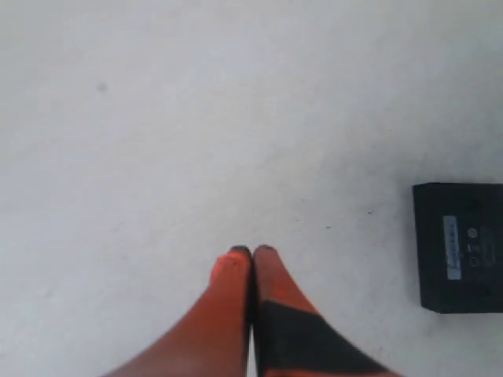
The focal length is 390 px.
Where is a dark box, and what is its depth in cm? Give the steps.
Position in the image: (458, 215)
Endpoints: (458, 184), (458, 312)
Apparent span = 312 − 184 = 128 px
Physical span ≈ 8.4 cm
Distance = focal length × physical span / apparent span = 390 × 8.4 / 128 = 25.6 cm
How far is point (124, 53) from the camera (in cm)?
26.4
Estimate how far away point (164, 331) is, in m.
0.250
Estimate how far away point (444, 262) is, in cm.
25.5
